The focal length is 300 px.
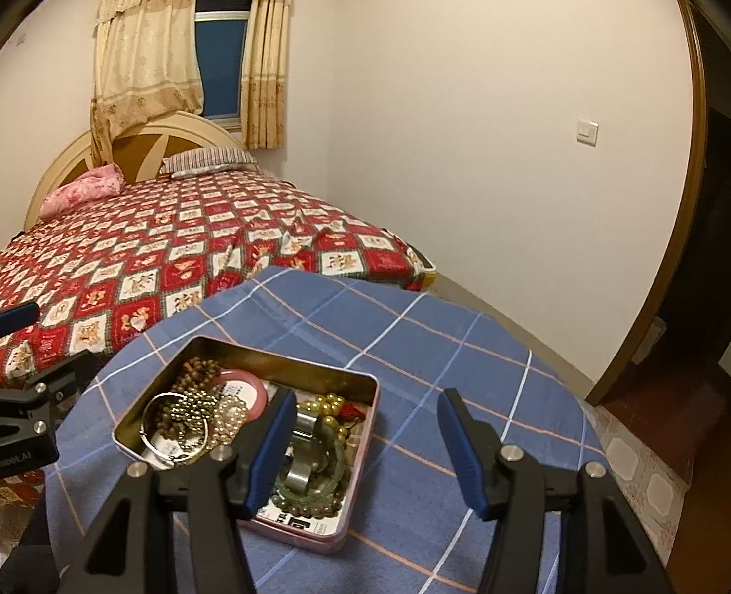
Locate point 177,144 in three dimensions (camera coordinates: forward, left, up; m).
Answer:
(1.655, 1.326, 1.113)

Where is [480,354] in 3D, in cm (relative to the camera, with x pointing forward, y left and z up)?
(36.2, -14.8, -7.2)

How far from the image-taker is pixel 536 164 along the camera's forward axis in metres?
1.061

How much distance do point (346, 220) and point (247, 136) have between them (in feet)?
5.588

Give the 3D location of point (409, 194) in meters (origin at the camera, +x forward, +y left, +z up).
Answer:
(1.769, -0.271, 0.629)

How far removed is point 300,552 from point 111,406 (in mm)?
244

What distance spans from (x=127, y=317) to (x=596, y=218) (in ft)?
4.704

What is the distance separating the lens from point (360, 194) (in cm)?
218.7

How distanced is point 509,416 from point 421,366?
118 mm

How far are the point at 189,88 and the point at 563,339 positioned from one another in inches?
109.78

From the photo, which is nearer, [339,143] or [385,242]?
[385,242]

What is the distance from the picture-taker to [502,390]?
0.310 m

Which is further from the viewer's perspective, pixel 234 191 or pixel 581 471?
pixel 234 191

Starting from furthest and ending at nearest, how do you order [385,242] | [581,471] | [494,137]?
[494,137]
[385,242]
[581,471]

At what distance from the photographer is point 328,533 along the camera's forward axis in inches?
6.55

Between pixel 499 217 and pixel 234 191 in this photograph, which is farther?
pixel 499 217

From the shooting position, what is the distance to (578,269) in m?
1.027

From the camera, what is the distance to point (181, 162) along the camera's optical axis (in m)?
1.555

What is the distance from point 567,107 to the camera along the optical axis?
842 mm

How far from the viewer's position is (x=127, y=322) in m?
0.363

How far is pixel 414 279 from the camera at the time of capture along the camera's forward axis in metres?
0.642

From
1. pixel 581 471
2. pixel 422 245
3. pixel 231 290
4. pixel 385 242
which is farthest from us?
pixel 422 245

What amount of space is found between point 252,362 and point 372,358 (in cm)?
13.8
